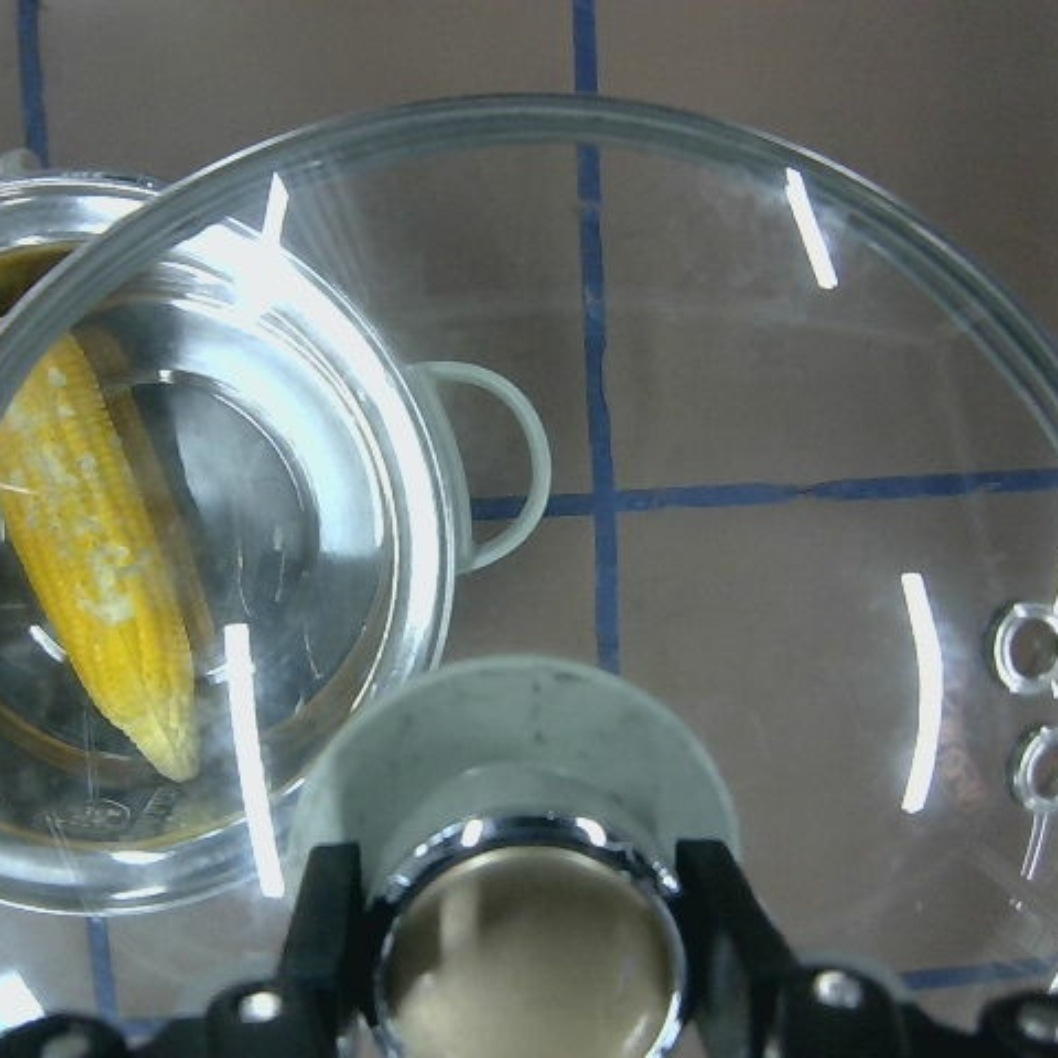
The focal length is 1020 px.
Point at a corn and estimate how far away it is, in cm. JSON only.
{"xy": [67, 490], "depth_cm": 36.9}
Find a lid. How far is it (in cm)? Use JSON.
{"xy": [840, 527], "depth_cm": 46.8}
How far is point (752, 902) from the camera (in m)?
0.13
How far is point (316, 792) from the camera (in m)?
0.16
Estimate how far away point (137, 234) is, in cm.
18.5
